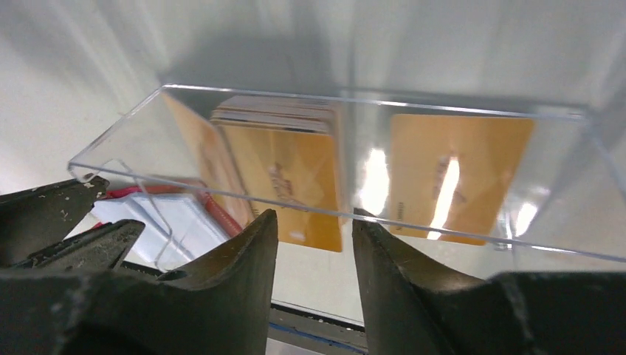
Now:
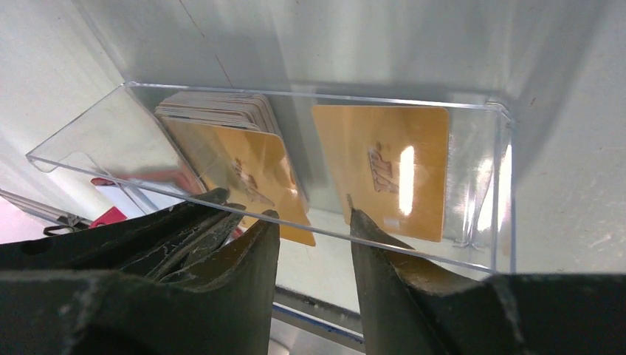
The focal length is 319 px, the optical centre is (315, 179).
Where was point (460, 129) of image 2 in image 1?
[540, 139]
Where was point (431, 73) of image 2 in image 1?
[522, 86]
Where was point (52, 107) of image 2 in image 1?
[51, 112]
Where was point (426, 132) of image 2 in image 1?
[506, 142]
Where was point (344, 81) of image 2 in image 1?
[427, 91]
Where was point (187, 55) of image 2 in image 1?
[252, 59]
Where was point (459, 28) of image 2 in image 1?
[563, 44]
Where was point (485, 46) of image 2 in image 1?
[584, 61]
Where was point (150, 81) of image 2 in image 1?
[197, 84]
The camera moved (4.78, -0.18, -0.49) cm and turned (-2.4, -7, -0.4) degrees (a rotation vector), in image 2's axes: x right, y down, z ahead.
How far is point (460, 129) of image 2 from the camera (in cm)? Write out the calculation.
In image 1: (540, 139)
Lens distortion: small
With the camera's turn undone = (540, 139) rotated by (2.4, 7, 0.4) degrees = (606, 122)
Disparity in x = 606 - 460 = 146 px
Pixels from centre = 606 - 315 = 291 px
Depth = (focal length * move right - pixels from centre * move ahead) / disparity = (319 * 4.78 - 291 * (-0.49)) / 146 = (1524.82 - (-142.59)) / 146 = 1667.41 / 146 = 11.4 cm
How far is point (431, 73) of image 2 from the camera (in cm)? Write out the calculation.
In image 1: (522, 86)
Lens distortion: small
With the camera's turn undone = (522, 86) rotated by (2.4, 7, 0.4) degrees = (587, 63)
Disparity in x = 587 - 431 = 156 px
Pixels from centre = 587 - 315 = 272 px
Depth = (focal length * move right - pixels from centre * move ahead) / disparity = (319 * 4.78 - 272 * (-0.49)) / 156 = (1524.82 - (-133.28)) / 156 = 1658.1 / 156 = 10.6 cm
